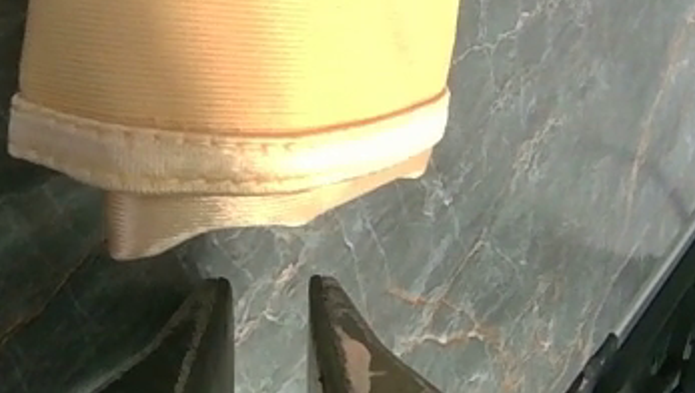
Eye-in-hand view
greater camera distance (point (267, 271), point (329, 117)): point (267, 271)
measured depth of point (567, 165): 28.2 cm
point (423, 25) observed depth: 13.4 cm
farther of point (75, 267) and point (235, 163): point (75, 267)
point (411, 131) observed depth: 13.5 cm
